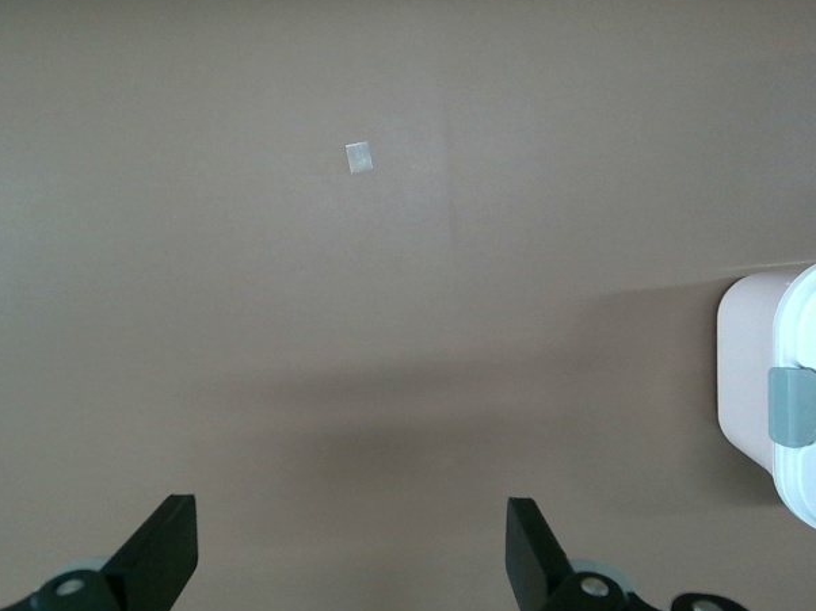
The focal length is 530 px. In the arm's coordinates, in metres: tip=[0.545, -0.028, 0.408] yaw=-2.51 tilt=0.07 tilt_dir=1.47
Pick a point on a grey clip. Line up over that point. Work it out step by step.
Grey clip: pixel (790, 385)
Going straight down, the gripper lands at: (394, 315)
Gap right in the picture ~ 0.325 m
Gap up in the picture ~ -0.041 m
Picture right, in the arm's axes = (cos(yaw), sin(yaw)) = (cos(-2.51), sin(-2.51)) = (-0.807, -0.590)
Picture up, in the arm's axes = (-sin(yaw), cos(yaw)) = (0.590, -0.807)
Move = gap right * picture right + gap up * picture up = 0.325 * (-0.807, -0.590) + (-0.041) * (0.590, -0.807) = (-0.286, -0.159) m
New position = tip + move = (0.545, -0.028) + (-0.286, -0.159) = (0.259, -0.187) m
Distance to move = sqrt((-0.286)**2 + (-0.159)**2) = 0.327 m
Already lined up (within 0.02 m)? 0.327 >= 0.02, so no
